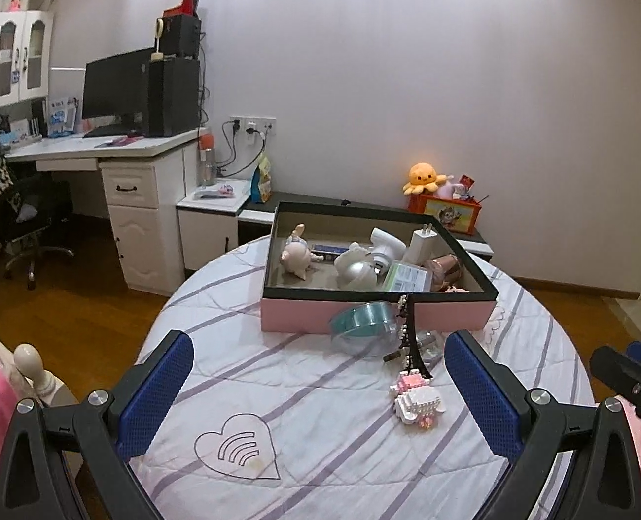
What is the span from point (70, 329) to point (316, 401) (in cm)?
141.2

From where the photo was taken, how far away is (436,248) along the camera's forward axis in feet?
1.641

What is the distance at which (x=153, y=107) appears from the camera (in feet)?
3.479

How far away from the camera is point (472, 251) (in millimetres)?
1256

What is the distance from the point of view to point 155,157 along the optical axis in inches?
40.30

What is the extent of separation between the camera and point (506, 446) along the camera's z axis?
0.197 ft

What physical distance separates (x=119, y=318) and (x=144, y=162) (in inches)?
28.46

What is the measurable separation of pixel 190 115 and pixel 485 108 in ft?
4.922

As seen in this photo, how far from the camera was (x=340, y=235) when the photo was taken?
1.703ft

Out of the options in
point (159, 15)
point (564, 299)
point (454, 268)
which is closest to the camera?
point (454, 268)

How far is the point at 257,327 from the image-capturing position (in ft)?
1.062

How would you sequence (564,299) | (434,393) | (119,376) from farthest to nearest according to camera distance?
(564,299), (119,376), (434,393)

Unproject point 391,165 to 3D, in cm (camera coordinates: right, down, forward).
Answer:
(36.6, -47.9, 147.3)

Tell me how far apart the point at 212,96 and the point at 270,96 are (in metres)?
0.317

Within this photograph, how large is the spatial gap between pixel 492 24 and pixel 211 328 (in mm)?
1776

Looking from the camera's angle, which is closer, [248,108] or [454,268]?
[454,268]

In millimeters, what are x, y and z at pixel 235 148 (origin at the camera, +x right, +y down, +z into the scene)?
(-442, -580, 1469)

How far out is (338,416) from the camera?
0.240 meters

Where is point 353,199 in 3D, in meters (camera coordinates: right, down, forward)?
(0.176, -0.320, 1.578)

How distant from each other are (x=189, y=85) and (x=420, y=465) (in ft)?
5.089

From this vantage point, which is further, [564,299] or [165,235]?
[564,299]

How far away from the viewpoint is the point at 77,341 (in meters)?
0.990
